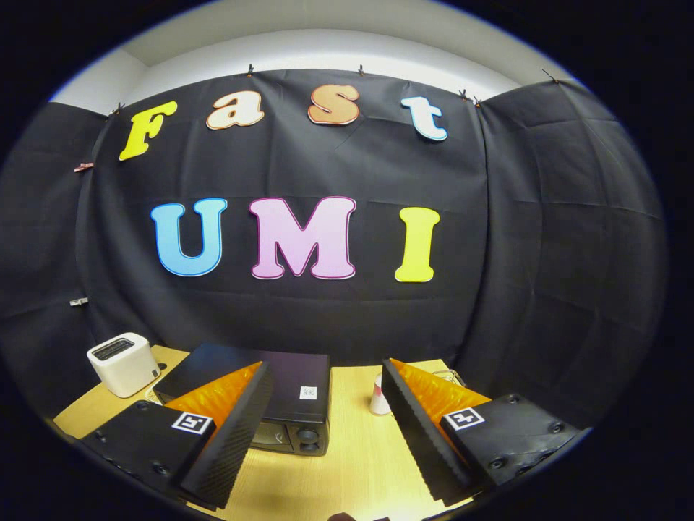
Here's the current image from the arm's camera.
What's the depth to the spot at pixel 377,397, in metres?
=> 0.489 m
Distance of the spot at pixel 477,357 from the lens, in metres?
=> 0.940 m
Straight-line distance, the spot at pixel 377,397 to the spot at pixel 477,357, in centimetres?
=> 73.8 cm
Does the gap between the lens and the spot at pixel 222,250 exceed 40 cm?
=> Yes
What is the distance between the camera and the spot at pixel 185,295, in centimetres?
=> 74.9 cm
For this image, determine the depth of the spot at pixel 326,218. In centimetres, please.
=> 79.5 cm
